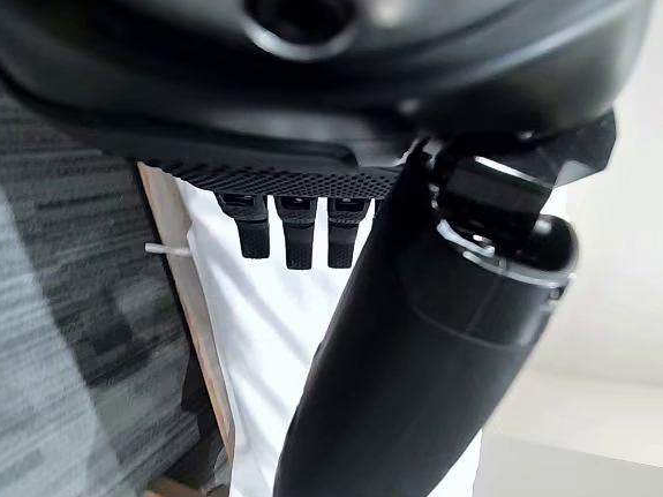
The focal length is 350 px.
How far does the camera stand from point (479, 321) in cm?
6.3

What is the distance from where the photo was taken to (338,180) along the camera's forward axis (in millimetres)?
93

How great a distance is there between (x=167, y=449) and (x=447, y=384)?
973 mm

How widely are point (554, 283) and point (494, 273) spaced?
0.035ft

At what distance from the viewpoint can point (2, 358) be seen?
0.606 m

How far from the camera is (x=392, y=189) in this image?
0.071 meters

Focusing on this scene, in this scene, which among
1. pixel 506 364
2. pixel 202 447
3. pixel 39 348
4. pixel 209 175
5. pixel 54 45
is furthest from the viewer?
pixel 202 447

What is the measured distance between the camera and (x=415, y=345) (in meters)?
0.068

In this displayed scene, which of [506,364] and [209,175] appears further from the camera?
[209,175]

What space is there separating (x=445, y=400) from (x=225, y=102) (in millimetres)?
69

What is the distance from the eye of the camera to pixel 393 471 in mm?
78

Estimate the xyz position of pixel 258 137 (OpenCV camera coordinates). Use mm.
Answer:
(-13, -20, 63)

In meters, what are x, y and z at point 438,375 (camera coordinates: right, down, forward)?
(0.021, 0.025, 0.068)

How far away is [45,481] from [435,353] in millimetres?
912

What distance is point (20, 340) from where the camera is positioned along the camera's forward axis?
626mm

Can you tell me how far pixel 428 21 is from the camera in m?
0.045

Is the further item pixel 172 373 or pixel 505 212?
pixel 172 373

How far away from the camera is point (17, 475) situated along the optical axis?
611 millimetres

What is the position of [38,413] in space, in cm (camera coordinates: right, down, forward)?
(-54.6, 30.8, 63.9)

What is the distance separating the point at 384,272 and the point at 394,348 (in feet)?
0.052

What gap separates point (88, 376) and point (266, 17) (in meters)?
0.870

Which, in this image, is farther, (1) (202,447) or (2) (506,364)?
(1) (202,447)

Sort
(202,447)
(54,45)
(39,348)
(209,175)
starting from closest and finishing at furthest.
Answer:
(54,45)
(209,175)
(39,348)
(202,447)
